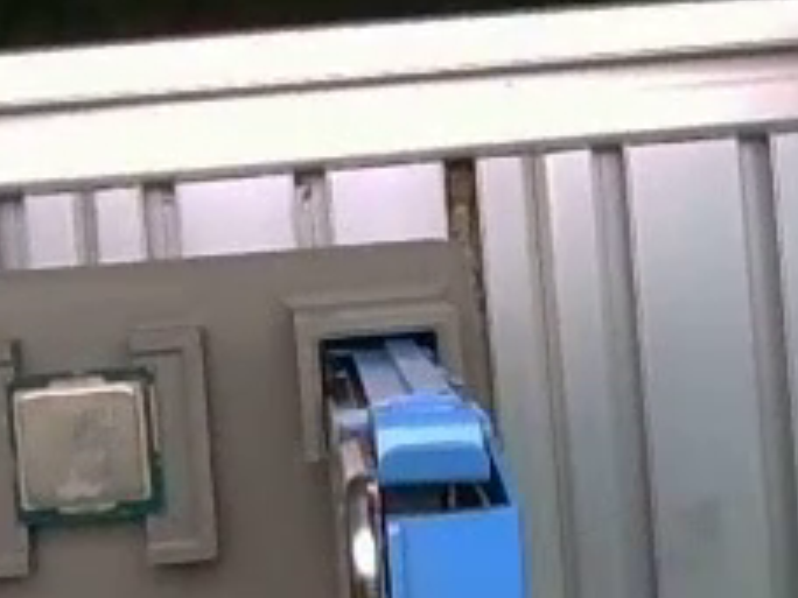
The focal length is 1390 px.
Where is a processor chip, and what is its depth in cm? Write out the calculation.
Pixel: (82, 421)
Edges: (78, 374), (91, 521)
Span in pixels = √((91 - 78)² + (521 - 374)²) = 148 px
True span ≈ 3.7 cm
Distance = focal length · true span / span in pixels = 1390 · 3.7 / 148 = 34.8 cm
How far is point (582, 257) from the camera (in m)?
0.369
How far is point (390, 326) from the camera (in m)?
0.331
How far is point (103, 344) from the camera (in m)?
0.351
